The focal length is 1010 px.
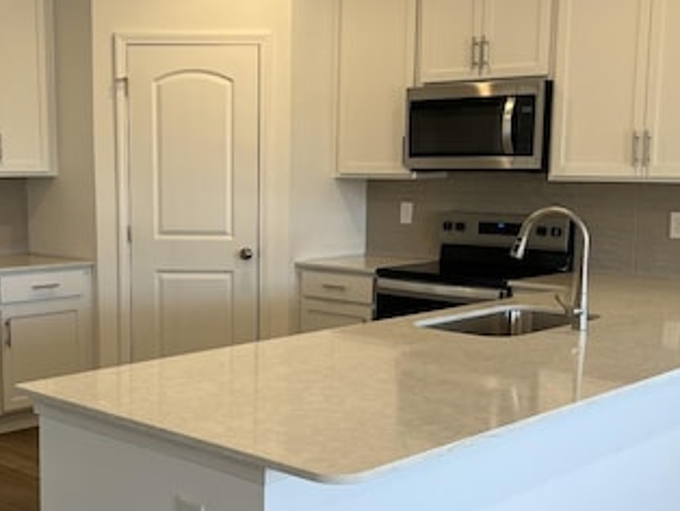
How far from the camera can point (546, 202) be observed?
490 cm

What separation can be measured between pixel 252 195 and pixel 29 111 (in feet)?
4.10

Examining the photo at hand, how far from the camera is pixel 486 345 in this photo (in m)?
2.90

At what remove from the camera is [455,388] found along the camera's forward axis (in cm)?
235

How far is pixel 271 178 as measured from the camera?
16.6ft

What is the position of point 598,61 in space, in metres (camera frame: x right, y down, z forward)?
(1.06, -0.80, 4.37)

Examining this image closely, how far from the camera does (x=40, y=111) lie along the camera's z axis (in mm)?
5168

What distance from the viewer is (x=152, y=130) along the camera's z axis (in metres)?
5.04

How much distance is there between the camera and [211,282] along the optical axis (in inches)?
200

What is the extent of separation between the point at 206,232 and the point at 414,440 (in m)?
3.29

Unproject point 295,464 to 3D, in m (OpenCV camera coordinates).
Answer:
(-0.08, 0.36, 1.74)

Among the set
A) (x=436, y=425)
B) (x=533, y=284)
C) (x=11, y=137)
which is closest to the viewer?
(x=436, y=425)

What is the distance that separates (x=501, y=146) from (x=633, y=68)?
63cm

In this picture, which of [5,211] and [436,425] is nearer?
[436,425]

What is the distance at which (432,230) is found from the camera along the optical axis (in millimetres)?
5306

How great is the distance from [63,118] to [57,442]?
3.23m

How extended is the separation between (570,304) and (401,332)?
86 centimetres

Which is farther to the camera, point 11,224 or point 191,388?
point 11,224

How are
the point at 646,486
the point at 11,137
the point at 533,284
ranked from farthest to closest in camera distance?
1. the point at 11,137
2. the point at 533,284
3. the point at 646,486

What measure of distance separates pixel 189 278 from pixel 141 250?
286 millimetres

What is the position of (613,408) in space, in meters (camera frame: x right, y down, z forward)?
(0.76, 0.43, 2.91)

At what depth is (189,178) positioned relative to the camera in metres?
5.05
